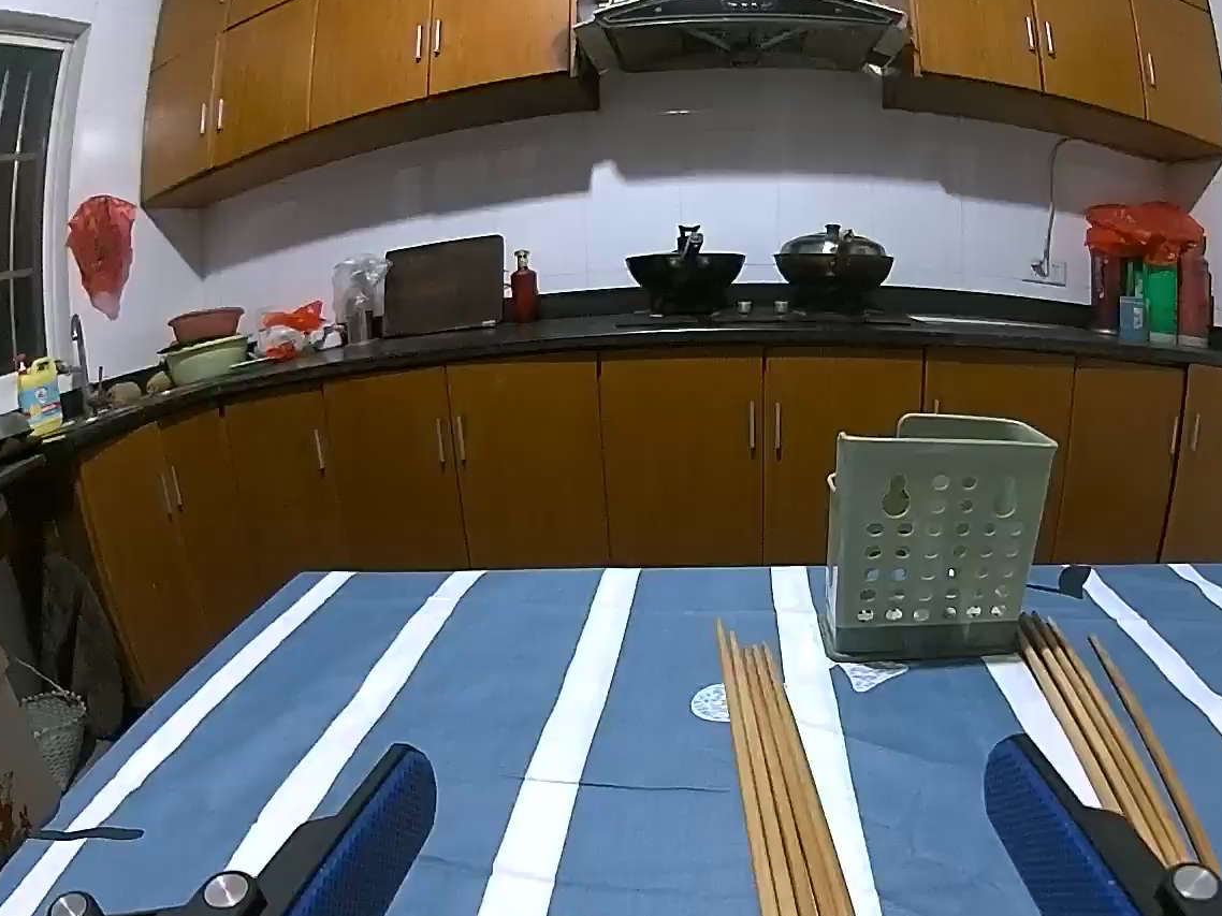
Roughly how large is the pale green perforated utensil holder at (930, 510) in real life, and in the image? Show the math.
Real span: about 15.8 cm
Edge pixels: (936, 658), (944, 415)
Span in pixels = sqrt((944 - 936)^2 + (658 - 415)^2) = 243 px
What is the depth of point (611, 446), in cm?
155.3
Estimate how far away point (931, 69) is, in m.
1.35
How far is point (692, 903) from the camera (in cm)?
24.1
